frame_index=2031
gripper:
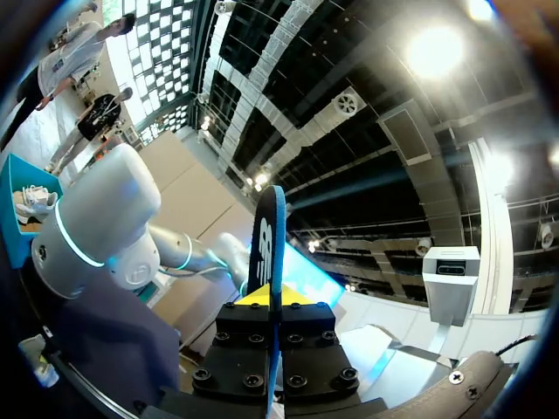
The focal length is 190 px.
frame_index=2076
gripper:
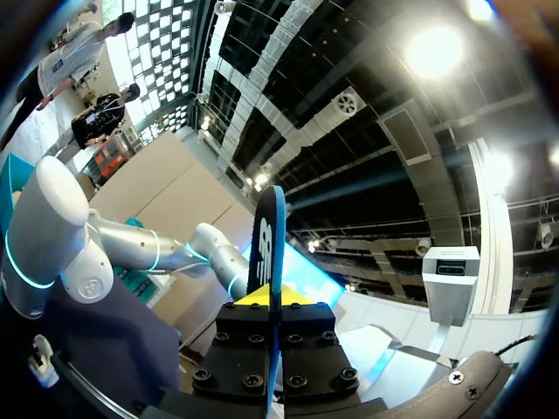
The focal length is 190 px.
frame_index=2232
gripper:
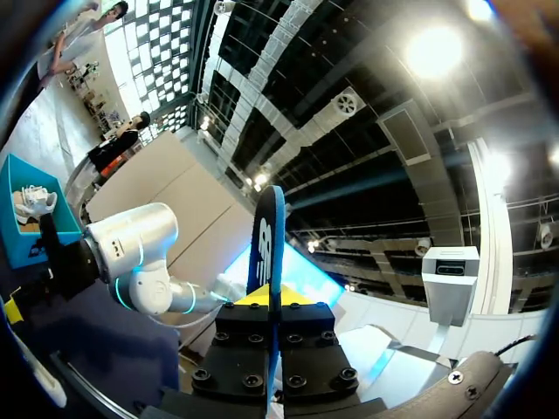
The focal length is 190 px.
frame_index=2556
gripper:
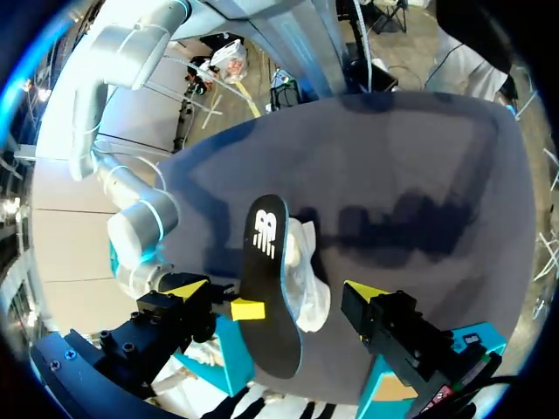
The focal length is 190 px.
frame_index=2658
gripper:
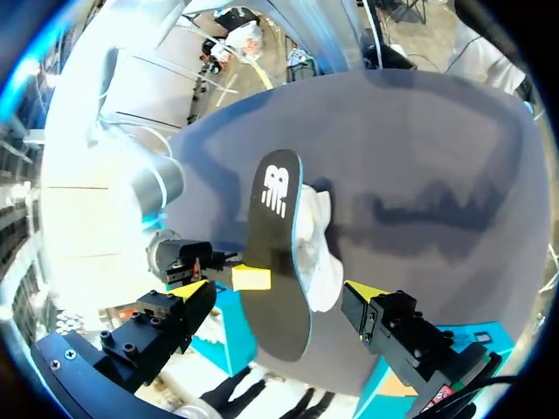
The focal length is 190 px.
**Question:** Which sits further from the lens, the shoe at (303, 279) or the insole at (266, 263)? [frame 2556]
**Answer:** The shoe is further away.

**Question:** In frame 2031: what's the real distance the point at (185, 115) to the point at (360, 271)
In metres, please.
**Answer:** Straight line: 10.29 metres.

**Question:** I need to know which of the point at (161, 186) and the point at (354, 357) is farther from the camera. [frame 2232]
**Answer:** The point at (161, 186) sits farther back.

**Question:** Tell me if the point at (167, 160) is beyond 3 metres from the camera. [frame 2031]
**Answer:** nope

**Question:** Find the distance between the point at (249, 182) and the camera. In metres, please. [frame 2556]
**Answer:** It's roughly 0.54 metres from the lens.

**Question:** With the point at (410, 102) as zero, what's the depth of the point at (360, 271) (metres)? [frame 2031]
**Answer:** It's 4.30 metres deeper.

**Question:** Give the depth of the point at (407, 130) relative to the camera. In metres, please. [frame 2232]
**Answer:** About 2.69 metres.

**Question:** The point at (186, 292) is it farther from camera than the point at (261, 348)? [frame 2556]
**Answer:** nope

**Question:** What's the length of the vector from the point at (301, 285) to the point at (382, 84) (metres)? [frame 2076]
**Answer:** 3.64 metres

